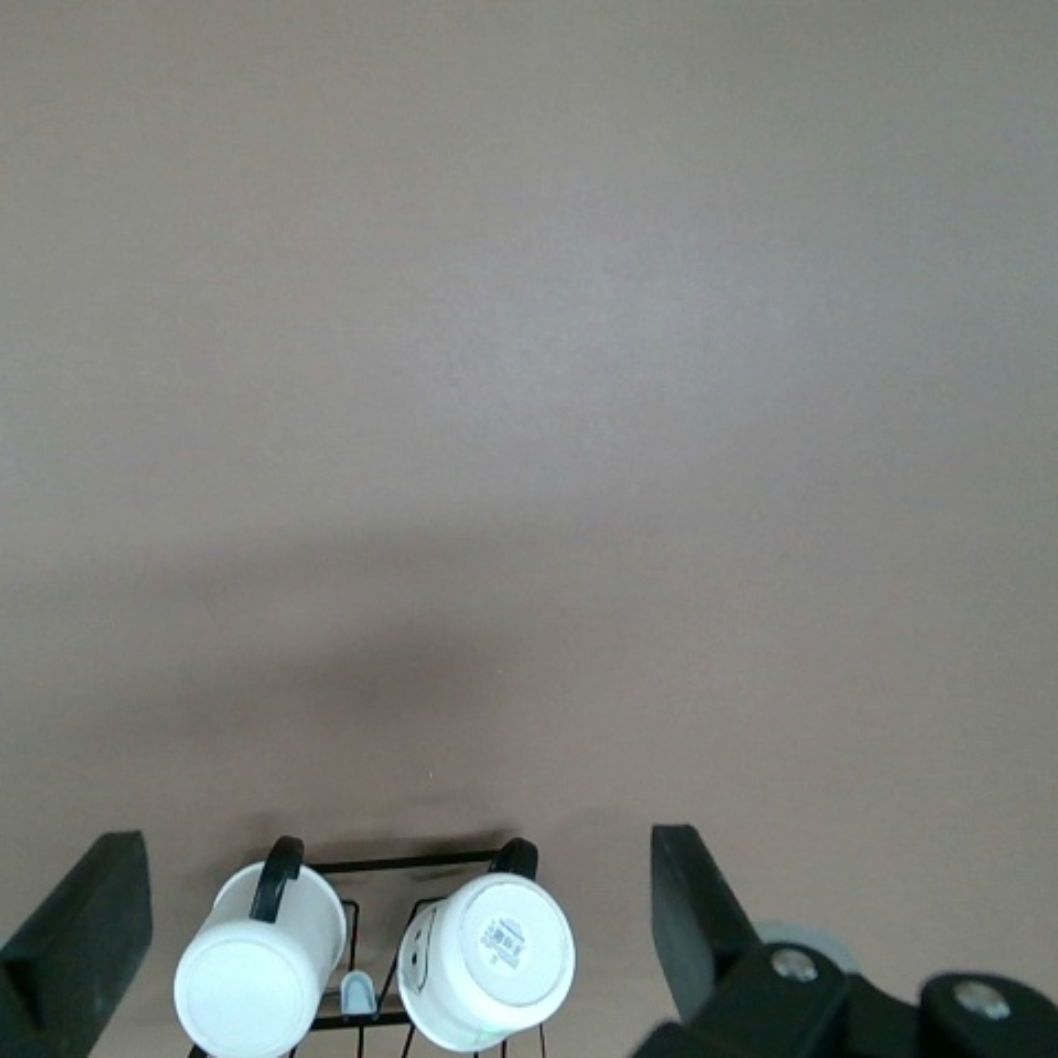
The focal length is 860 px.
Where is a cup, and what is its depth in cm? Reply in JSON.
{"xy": [483, 953], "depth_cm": 50.3}
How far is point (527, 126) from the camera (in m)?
0.582
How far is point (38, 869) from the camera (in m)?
0.660
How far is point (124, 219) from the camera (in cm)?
59.6
